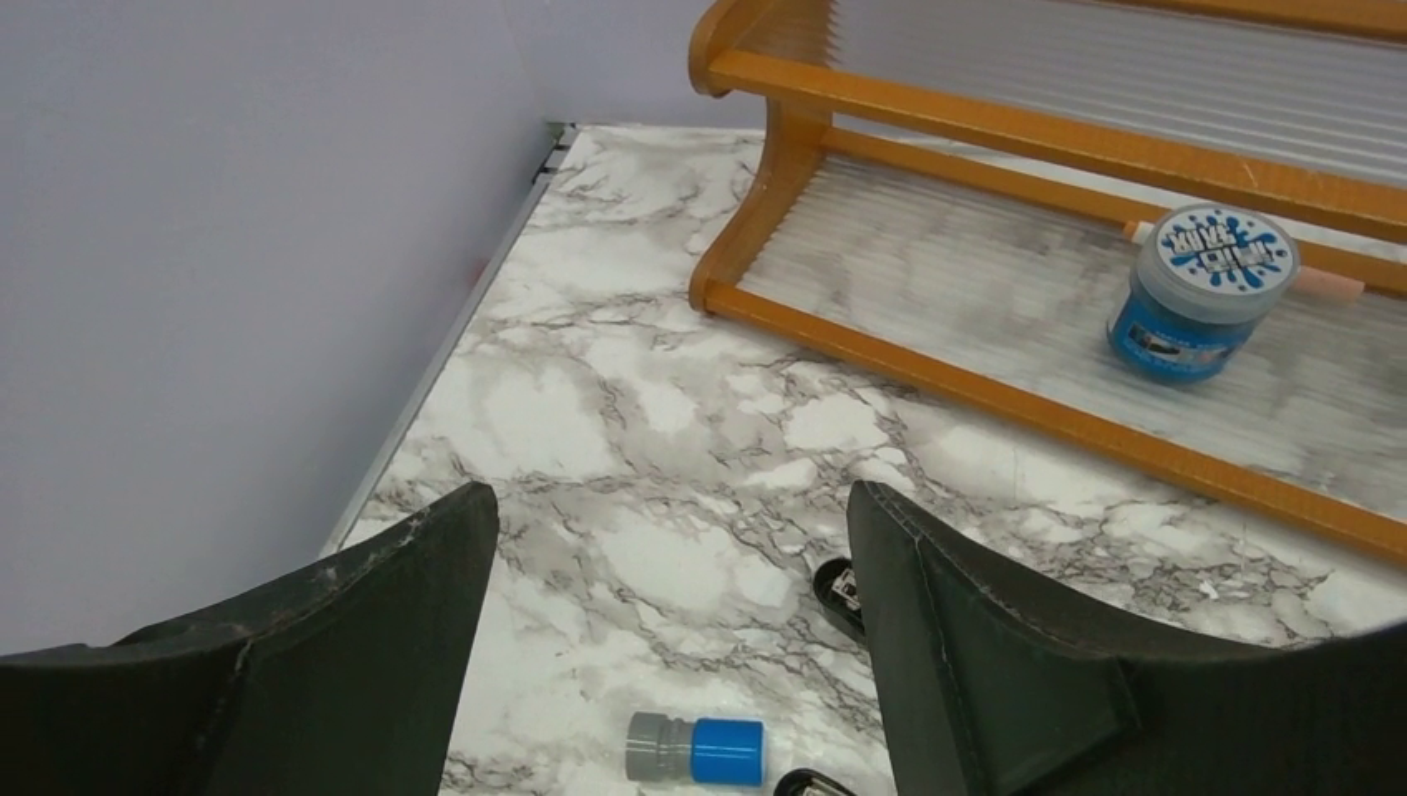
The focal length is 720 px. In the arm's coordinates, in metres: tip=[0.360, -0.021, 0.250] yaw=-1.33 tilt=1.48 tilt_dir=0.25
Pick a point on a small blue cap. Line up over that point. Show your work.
Small blue cap: at (725, 758)
Going straight down, the gripper lands at: (747, 719)
Error right in the picture ≈ -0.010 m
Error up in the picture ≈ -0.017 m
Picture right, in the arm's axes = (cos(yaw), sin(yaw)) = (cos(-1.33), sin(-1.33)) = (0.238, -0.971)
Picture up, in the arm's axes = (-sin(yaw), cos(yaw)) = (0.971, 0.238)
Move = error right × picture right + error up × picture up = -0.010 × (0.238, -0.971) + (-0.017) × (0.971, 0.238) = (-0.019, 0.006) m
New position = tip + move = (0.360, -0.021) + (-0.019, 0.006) = (0.341, -0.015) m
Length of the move = √((-0.019)² + 0.006²) = 0.01992 m
Lined up to begin with (within 0.02 m)? 0.01992 < 0.02, so yes
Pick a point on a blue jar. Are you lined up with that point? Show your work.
Blue jar: at (1218, 257)
Going straight down, the gripper lands at: (747, 719)
Error right in the picture ≈ 0.241 m
Error up in the picture ≈ 0.184 m
Picture right, in the arm's axes = (cos(yaw), sin(yaw)) = (cos(-1.33), sin(-1.33)) = (0.238, -0.971)
Picture up, in the arm's axes = (-sin(yaw), cos(yaw)) = (0.971, 0.238)
Move = error right × picture right + error up × picture up = 0.241 × (0.238, -0.971) + 0.184 × (0.971, 0.238) = (0.236, -0.190) m
New position = tip + move = (0.360, -0.021) + (0.236, -0.190) = (0.596, -0.211) m
Length of the move = √(0.236² + (-0.190)²) = 0.303 m
Lined up (within 0.02 m)? 0.303 ≥ 0.02, so no
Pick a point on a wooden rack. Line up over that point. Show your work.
Wooden rack: at (813, 92)
Going straight down, the gripper lands at: (747, 719)
Error right in the picture ≈ 0.052 m
Error up in the picture ≈ 0.248 m
Picture right, in the arm's axes = (cos(yaw), sin(yaw)) = (cos(-1.33), sin(-1.33)) = (0.238, -0.971)
Picture up, in the arm's axes = (-sin(yaw), cos(yaw)) = (0.971, 0.238)
Move = error right × picture right + error up × picture up = 0.052 × (0.238, -0.971) + 0.248 × (0.971, 0.238) = (0.253, 0.009) m
New position = tip + move = (0.360, -0.021) + (0.253, 0.009) = (0.613, -0.012) m
Length of the move = √(0.253² + 0.009²) = 0.253 m
Lined up to begin with (within 0.02 m)? 0.253 ≥ 0.02, so no
